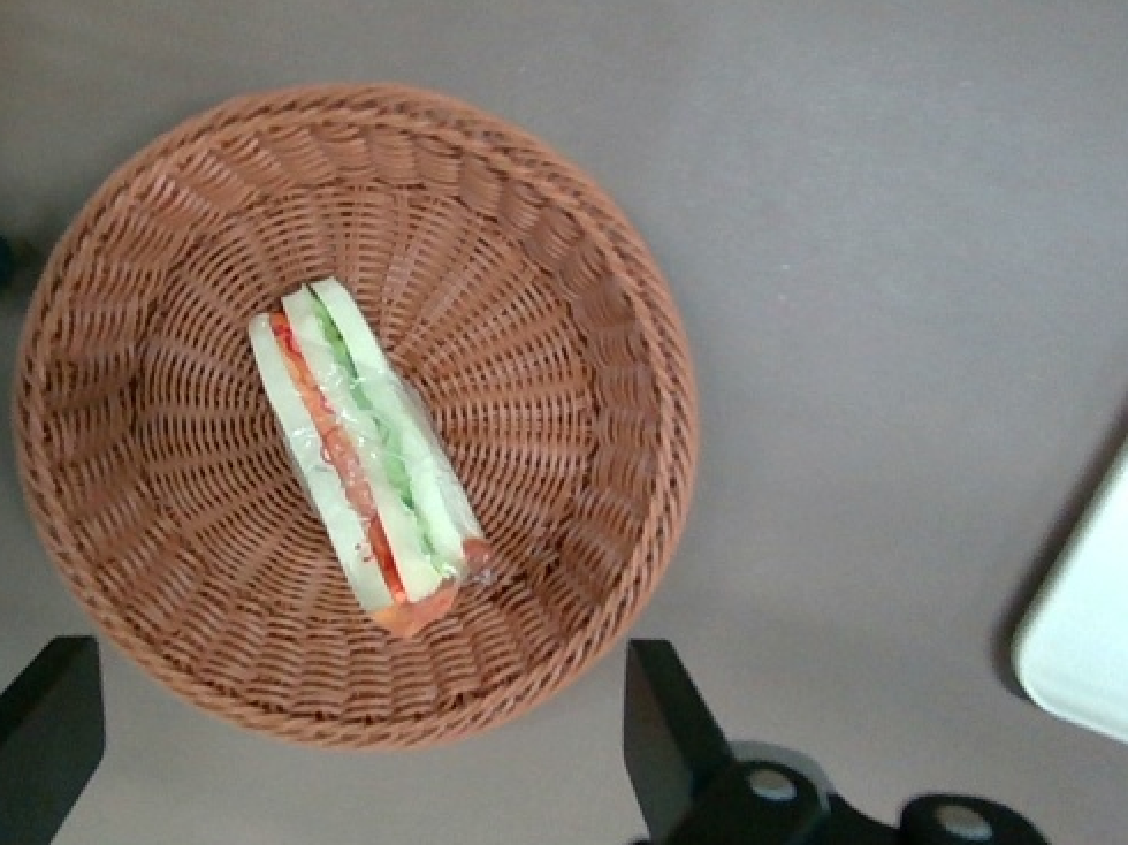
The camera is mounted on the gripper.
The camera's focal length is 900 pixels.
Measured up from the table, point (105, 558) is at 4.1 centimetres.
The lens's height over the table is 42.1 centimetres.
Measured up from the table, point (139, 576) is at 3.3 centimetres.
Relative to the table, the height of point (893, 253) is 0.0 centimetres.
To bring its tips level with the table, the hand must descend 27.1 centimetres.
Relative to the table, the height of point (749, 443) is 0.0 centimetres.
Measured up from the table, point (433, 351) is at 1.9 centimetres.
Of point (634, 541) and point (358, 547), point (634, 541) is lower.
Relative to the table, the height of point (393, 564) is 12.2 centimetres.
